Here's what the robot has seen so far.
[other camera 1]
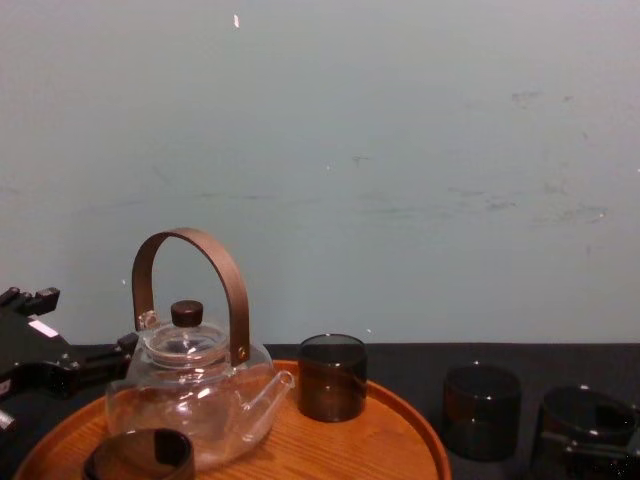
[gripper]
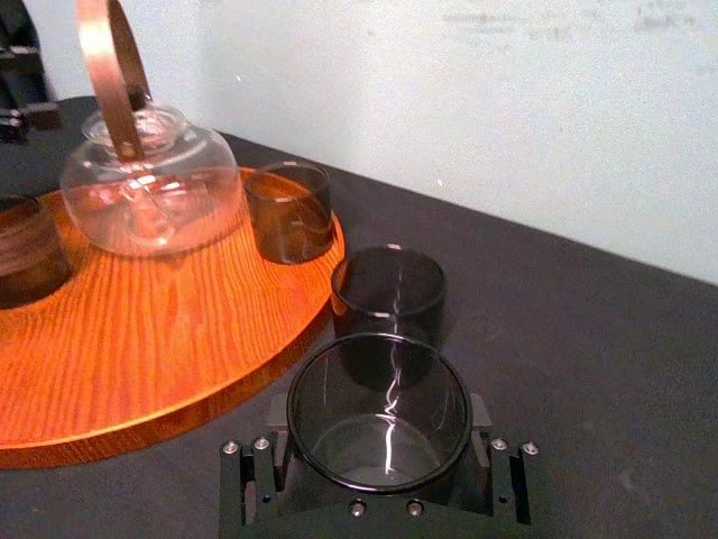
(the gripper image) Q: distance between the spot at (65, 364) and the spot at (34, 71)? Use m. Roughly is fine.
Roughly 0.27 m.
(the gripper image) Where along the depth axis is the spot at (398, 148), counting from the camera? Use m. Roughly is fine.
Roughly 0.45 m from the viewpoint.
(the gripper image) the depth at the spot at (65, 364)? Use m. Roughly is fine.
I'd estimate 0.27 m.
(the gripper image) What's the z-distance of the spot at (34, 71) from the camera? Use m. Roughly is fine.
Around 0.37 m.
